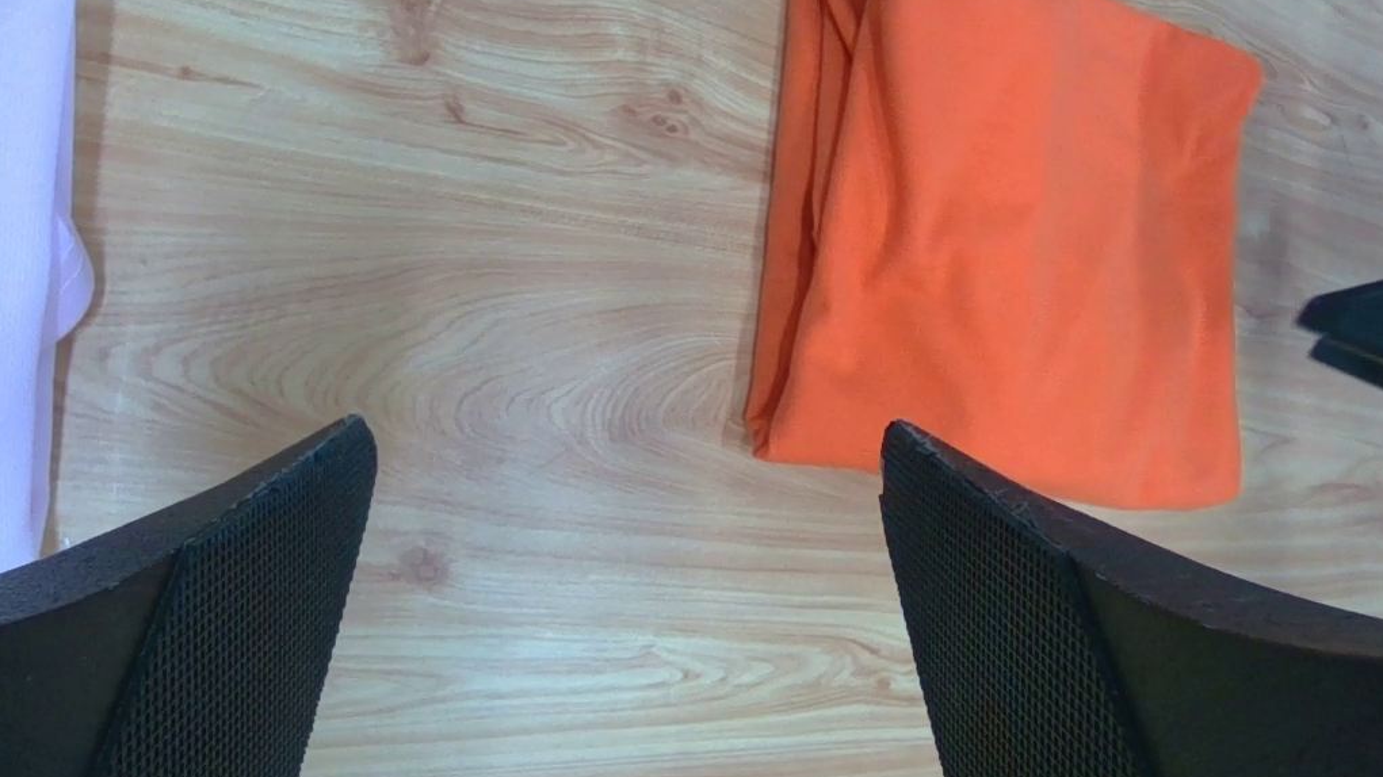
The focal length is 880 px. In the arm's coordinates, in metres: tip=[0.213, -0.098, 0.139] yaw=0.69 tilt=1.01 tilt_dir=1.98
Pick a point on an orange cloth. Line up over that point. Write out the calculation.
Orange cloth: at (1005, 203)
Where the gripper would land: (452, 418)
Error right in the image ~ 0.189 m
Error up in the image ~ 0.077 m
Image right, in the arm's axes = (cos(yaw), sin(yaw)) = (cos(0.69), sin(0.69)) = (0.771, 0.637)
Image up, in the arm's axes = (-sin(yaw), cos(yaw)) = (-0.637, 0.771)
Move = error right * image right + error up * image up = 0.189 * (0.771, 0.637) + 0.077 * (-0.637, 0.771) = (0.097, 0.180) m
Goal = tip + move = (0.213, -0.098) + (0.097, 0.180) = (0.310, 0.082) m
Distance to move = sqrt(0.097**2 + 0.180**2) = 0.204 m
Lined up to begin with (within 0.02 m)? 0.204 >= 0.02, so no
